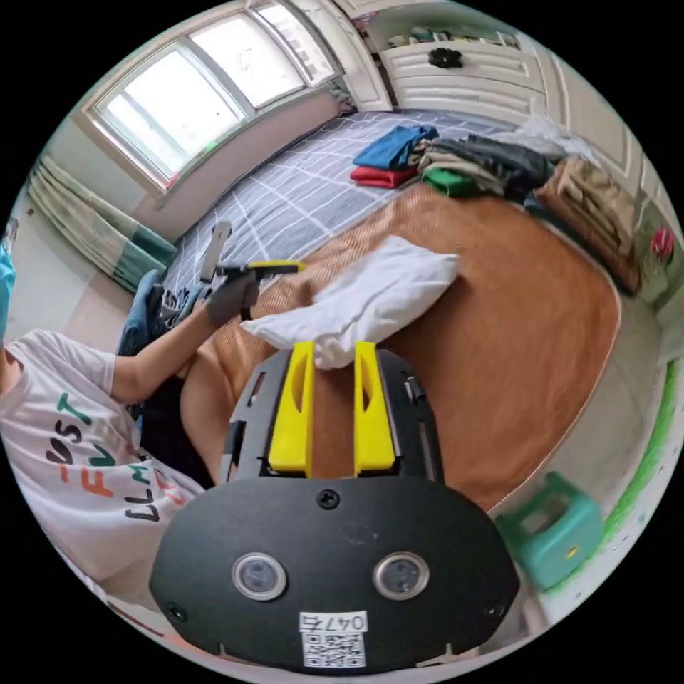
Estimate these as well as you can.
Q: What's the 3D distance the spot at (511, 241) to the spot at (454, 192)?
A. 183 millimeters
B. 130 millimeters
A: A
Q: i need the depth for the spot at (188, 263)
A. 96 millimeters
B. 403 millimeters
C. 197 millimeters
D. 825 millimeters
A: D
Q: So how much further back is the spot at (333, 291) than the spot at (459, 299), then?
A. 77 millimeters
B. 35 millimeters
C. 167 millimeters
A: A
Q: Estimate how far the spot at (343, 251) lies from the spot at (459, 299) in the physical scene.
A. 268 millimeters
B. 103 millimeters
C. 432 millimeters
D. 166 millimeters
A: A
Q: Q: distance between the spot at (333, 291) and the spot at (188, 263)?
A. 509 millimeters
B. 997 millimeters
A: B
